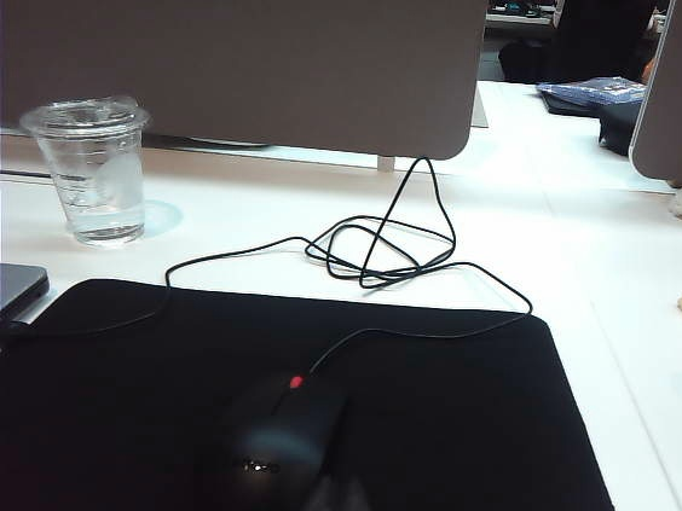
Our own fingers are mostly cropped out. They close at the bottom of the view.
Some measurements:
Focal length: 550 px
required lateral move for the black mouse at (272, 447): left
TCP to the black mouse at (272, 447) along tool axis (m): 0.12
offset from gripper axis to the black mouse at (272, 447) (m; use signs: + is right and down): -0.05, 0.12
